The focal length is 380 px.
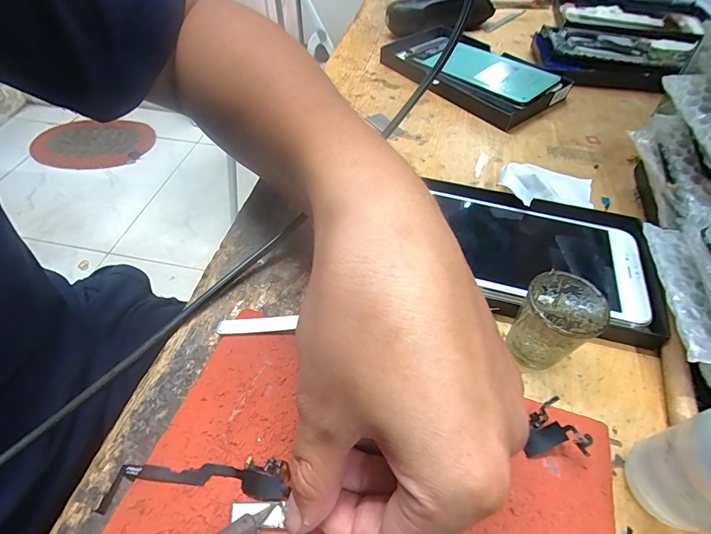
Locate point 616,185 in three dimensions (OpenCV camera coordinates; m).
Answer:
(0.205, -0.064, 0.301)

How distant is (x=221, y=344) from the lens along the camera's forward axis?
213 millimetres

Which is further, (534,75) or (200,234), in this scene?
(200,234)

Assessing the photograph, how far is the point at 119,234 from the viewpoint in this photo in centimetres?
121.6

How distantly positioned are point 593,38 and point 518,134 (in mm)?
148

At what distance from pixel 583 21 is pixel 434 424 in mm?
479

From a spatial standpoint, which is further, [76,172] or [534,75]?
[76,172]

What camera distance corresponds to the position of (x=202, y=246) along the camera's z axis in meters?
1.200

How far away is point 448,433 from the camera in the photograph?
0.354 ft

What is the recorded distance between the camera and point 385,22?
47.6 centimetres

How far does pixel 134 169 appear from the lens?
1.390 metres

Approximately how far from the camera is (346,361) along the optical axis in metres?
0.116

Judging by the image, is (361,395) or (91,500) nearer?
(361,395)

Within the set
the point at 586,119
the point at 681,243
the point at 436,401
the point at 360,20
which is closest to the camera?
the point at 436,401

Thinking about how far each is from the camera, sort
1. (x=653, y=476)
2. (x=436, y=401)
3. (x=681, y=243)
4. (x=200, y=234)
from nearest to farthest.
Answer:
(x=436, y=401) → (x=653, y=476) → (x=681, y=243) → (x=200, y=234)

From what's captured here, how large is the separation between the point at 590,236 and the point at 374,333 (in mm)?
217

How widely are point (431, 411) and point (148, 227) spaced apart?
131.7 centimetres

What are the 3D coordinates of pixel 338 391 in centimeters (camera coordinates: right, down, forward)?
(-0.5, 3.9, 12.1)

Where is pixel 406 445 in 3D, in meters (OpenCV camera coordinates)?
(0.015, 0.052, 0.111)

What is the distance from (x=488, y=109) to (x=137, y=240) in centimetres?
117.2

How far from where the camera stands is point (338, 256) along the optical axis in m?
0.116

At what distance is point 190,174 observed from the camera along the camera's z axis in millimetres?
1409

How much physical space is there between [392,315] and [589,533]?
140mm
